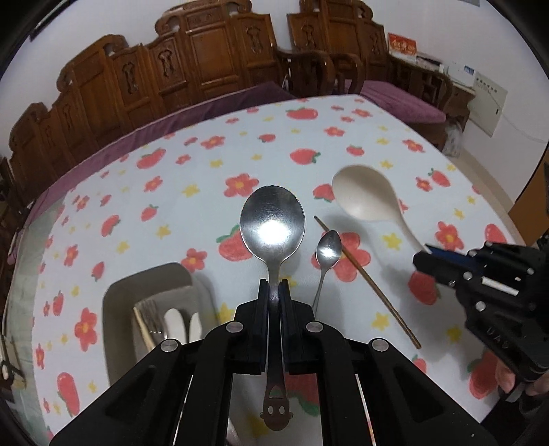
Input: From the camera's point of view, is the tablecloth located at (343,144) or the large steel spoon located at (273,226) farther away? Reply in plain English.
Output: That would be the tablecloth.
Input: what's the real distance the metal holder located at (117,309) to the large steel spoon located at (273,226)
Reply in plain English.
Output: About 8.3 inches apart.
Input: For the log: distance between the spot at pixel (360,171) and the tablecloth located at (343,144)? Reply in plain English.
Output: About 9.8 inches.
